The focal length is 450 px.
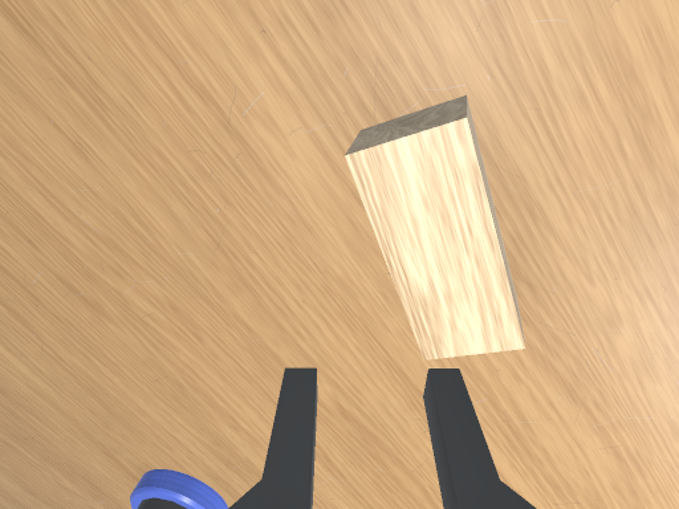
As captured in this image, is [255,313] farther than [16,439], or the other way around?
[16,439]

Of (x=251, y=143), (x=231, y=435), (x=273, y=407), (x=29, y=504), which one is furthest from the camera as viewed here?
(x=29, y=504)

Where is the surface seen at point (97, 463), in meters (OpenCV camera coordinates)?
(-0.229, 0.197, 0.428)

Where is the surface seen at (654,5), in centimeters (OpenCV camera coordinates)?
(10.8, -8.5, 15.5)

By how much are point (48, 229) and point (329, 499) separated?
0.944ft

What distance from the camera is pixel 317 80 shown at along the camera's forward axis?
194mm

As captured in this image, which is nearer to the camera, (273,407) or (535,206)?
(535,206)

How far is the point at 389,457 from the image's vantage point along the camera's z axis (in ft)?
1.053

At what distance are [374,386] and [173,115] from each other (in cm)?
19.4

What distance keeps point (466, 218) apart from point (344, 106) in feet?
0.237

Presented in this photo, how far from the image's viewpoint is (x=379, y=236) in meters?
0.189

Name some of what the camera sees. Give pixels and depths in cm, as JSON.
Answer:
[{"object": "block", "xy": [439, 229], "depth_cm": 18.1}]

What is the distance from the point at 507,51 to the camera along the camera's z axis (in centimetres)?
17.2

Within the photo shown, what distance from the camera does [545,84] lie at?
0.175 m

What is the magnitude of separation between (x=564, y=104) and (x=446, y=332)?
0.106m

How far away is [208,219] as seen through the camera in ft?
0.808

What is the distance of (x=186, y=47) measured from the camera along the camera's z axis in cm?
19.9

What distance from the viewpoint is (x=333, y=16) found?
0.179 metres
